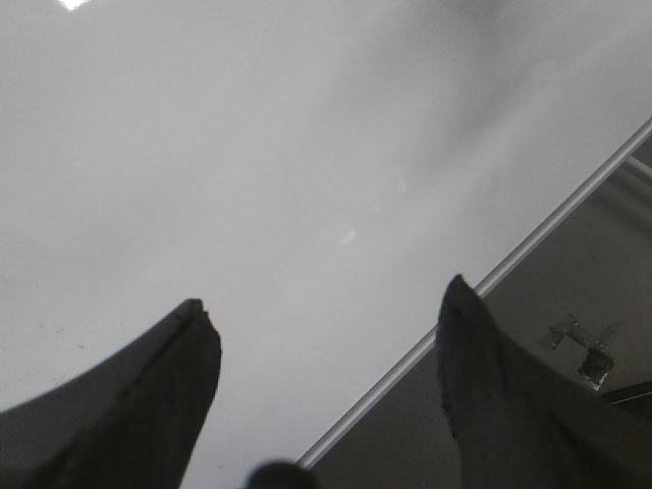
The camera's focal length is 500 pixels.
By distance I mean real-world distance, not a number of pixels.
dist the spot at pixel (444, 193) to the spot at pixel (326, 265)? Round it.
My estimate is 0.12 meters.
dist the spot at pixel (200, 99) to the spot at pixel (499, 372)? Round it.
My estimate is 0.27 meters.
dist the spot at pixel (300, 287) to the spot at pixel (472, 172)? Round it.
My estimate is 0.18 meters.
